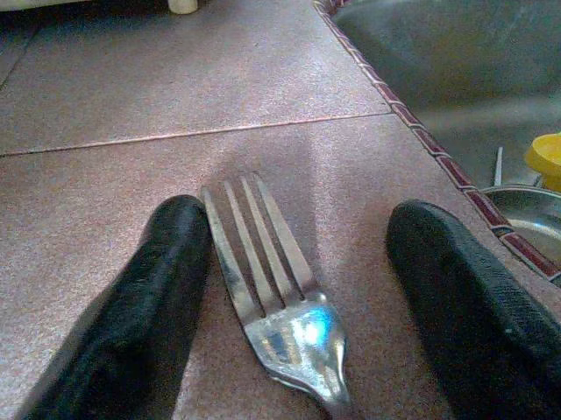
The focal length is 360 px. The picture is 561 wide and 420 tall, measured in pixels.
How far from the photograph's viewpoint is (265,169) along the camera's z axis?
14.0cm

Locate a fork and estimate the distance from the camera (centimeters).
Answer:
(279, 303), 9.4 centimeters

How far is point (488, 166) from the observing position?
1.157 feet

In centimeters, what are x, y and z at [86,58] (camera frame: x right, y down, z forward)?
(-11.2, -8.6, 19.6)

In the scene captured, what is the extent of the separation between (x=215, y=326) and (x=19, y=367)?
4.9 centimetres

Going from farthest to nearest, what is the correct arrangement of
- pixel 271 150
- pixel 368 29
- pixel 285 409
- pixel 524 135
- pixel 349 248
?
pixel 524 135, pixel 368 29, pixel 271 150, pixel 349 248, pixel 285 409

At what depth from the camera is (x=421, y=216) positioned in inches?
3.56

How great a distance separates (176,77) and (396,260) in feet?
0.489

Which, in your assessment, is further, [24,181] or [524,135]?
[524,135]

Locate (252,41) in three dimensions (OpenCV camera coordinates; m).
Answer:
(-0.020, -0.106, 0.218)

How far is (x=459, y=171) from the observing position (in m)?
0.139

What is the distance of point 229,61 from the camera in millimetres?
199

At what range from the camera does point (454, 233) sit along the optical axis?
0.257ft

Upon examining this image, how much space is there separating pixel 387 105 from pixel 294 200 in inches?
3.27

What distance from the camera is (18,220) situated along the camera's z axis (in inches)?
4.68

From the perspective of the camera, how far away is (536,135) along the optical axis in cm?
38.6

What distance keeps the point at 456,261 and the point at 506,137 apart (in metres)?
0.383

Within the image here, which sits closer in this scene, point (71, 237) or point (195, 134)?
point (71, 237)
